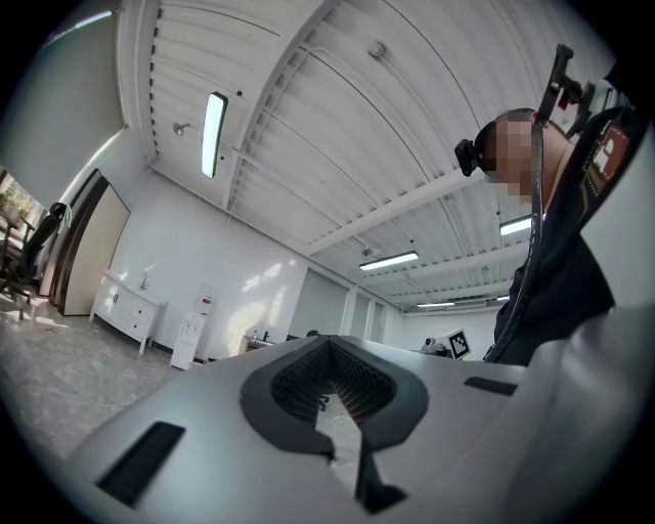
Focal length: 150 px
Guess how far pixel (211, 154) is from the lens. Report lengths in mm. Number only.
1309
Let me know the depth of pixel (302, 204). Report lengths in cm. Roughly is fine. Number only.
237
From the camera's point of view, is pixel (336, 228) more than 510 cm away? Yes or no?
no
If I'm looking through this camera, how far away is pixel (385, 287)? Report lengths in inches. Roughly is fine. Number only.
189
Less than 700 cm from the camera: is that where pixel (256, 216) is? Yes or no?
yes
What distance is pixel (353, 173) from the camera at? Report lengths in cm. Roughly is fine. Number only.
169
